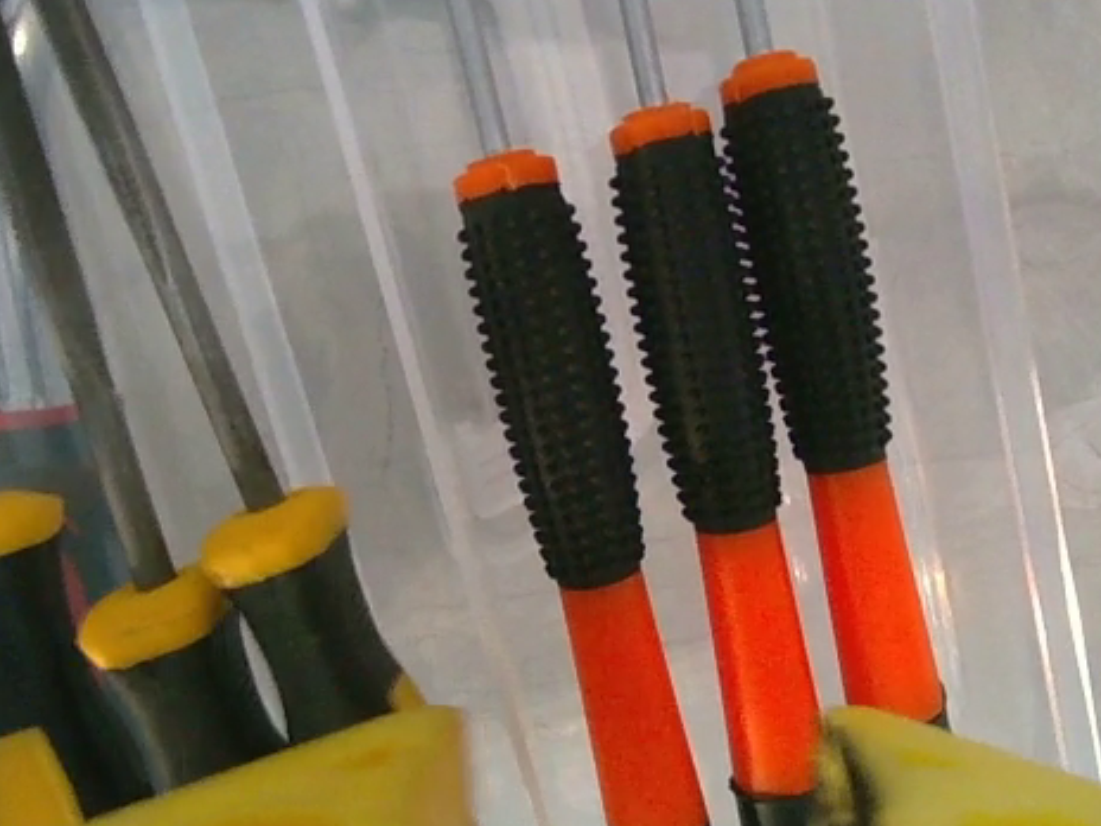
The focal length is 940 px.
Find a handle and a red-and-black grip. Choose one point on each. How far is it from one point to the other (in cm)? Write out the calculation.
Handle: pixel (525, 252), depth ≈ 10.5 cm
Red-and-black grip: pixel (788, 162), depth ≈ 10.0 cm
Gap across the image ≈ 3.0 cm
Depth gap = 10.5 - 10.0 = 0.5 cm
Distance = sqrt(gap across the image^2 + depth gap^2) = sqrt(3.0^2 + 0.5^2) = 3.0 cm
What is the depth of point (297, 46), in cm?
19.7
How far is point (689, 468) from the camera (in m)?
0.11
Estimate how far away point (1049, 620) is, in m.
0.25
